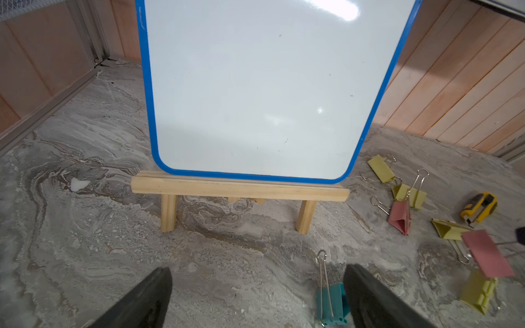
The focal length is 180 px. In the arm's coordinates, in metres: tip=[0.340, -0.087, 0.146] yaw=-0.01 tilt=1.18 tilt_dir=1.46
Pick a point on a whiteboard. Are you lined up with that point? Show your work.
Whiteboard: at (264, 84)
Spot straight below the gripper: (230, 303)
Offset right in the image ~ -0.001 m
Offset up in the image ~ 0.125 m
Image right, in the arm's axes = (cos(yaw), sin(yaw)) = (cos(-0.01), sin(-0.01)) = (1.000, -0.010)
Image up, in the arm's axes = (-sin(yaw), cos(yaw)) = (0.010, 1.000)
Move = offset right * image right + offset up * image up = -0.001 * (1.000, -0.010) + 0.125 * (0.010, 1.000) = (0.000, 0.125) m
Goal = tip + move = (0.340, -0.087) + (0.000, 0.125) = (0.340, 0.038) m
Distance to move = sqrt(0.000**2 + 0.125**2) = 0.125 m
Lined up (within 0.02 m)? 0.125 >= 0.02, so no
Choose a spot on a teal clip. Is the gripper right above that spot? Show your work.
Teal clip: at (330, 302)
Spot straight below the gripper: (230, 303)
Offset right in the image ~ 0.098 m
Offset up in the image ~ -0.001 m
Image right, in the arm's axes = (cos(yaw), sin(yaw)) = (cos(-0.01), sin(-0.01)) = (1.000, -0.010)
Image up, in the arm's axes = (-sin(yaw), cos(yaw)) = (0.010, 1.000)
Move = offset right * image right + offset up * image up = 0.098 * (1.000, -0.010) + (-0.001) * (0.010, 1.000) = (0.098, -0.002) m
Goal = tip + move = (0.340, -0.087) + (0.098, -0.002) = (0.438, -0.089) m
Distance to move = sqrt(0.098**2 + (-0.002)**2) = 0.098 m
Lined up (within 0.02 m)? 0.098 >= 0.02, so no
